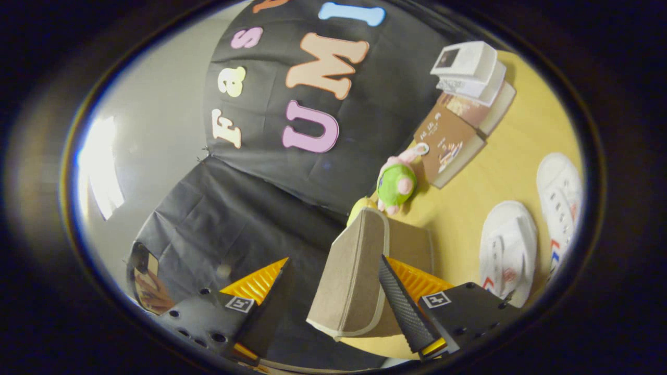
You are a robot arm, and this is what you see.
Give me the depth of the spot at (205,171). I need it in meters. 1.01
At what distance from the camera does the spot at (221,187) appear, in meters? 0.97
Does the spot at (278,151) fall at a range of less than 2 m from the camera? yep
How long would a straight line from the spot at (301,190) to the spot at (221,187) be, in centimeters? 57
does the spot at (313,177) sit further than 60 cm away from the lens yep
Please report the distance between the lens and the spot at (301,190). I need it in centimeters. 115
